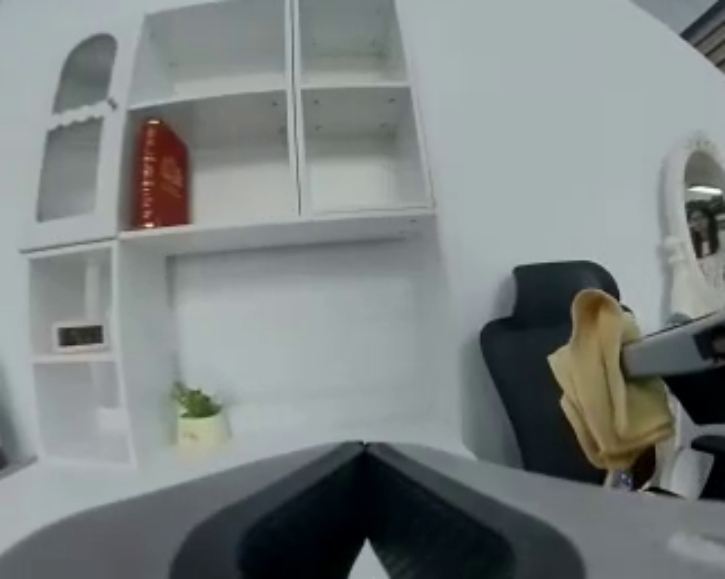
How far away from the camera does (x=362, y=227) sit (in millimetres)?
784

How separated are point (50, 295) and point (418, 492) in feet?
3.007

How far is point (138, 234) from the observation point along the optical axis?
626 millimetres

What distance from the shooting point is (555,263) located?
871mm

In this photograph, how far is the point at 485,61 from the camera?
3.047 ft

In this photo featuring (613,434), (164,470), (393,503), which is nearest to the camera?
(393,503)

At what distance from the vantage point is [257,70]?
0.887m

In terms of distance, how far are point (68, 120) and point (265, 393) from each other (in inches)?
34.24

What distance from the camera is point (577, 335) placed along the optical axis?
24.7 centimetres

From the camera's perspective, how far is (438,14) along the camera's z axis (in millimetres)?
925

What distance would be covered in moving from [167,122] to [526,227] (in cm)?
101.1

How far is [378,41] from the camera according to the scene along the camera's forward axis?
883 mm

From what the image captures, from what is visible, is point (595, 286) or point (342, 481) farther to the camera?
point (595, 286)

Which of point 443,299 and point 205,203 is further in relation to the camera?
point 205,203

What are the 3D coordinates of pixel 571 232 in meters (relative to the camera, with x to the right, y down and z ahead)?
(0.636, -0.170, 0.930)

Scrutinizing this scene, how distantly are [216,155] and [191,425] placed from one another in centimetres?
72.9

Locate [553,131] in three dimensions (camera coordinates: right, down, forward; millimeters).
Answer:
(614, -503, 939)

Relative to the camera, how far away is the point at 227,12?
69.8 centimetres

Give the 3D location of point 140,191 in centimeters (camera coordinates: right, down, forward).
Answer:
(-48.2, -20.9, 63.8)

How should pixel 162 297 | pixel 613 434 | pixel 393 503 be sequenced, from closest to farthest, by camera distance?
pixel 393 503 → pixel 613 434 → pixel 162 297

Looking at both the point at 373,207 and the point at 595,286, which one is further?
the point at 595,286

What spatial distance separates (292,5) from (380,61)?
13.27 inches

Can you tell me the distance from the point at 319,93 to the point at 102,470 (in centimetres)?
99.8
